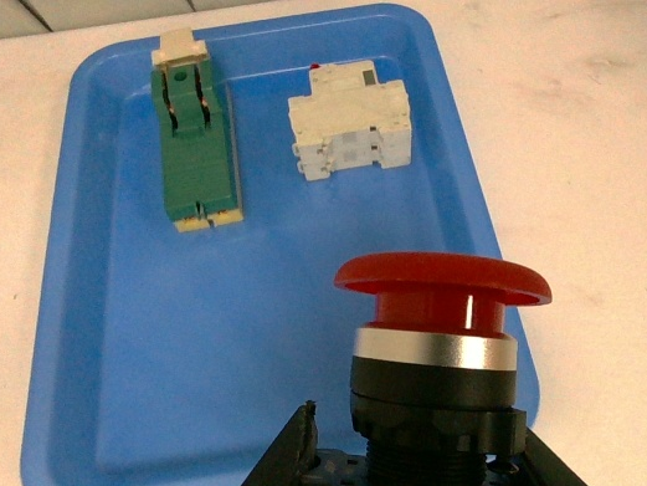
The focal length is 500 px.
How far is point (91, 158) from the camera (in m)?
0.33
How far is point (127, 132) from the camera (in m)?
0.36
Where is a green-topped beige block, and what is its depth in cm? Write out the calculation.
Position in the image: (193, 149)
Edges: (184, 28), (206, 227)
Span in the image = sqrt((206 - 184)**2 + (227 - 28)**2) = 200 px
Actual span ~ 13.7 cm
Depth = focal length * actual span / span in the image = 500 * 13.7 / 200 = 34.2 cm
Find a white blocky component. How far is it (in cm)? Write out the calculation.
Position in the image: (348, 126)
Edges: (291, 126), (409, 110)
Span in the image = sqrt((409 - 291)**2 + (126 - 110)**2) = 119 px
Actual span ~ 7.4 cm
Depth = focal length * actual span / span in the image = 500 * 7.4 / 119 = 31.1 cm
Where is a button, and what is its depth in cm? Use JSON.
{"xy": [441, 281], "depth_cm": 7.9}
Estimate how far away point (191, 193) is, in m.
0.30
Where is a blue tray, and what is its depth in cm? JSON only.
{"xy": [209, 372], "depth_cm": 28.6}
